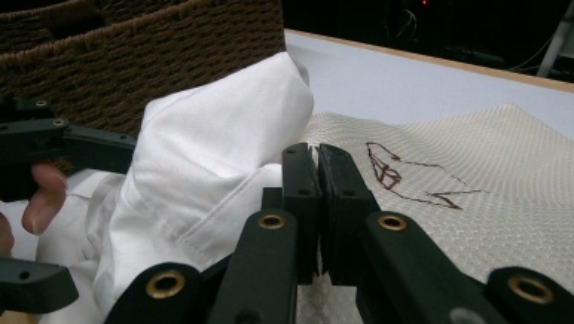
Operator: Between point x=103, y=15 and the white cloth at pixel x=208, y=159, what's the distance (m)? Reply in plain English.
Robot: ~0.525 m
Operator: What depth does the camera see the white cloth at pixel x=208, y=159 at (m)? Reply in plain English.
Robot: Its depth is about 0.133 m.
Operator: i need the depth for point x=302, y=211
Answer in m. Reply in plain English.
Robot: Looks like 0.082 m.
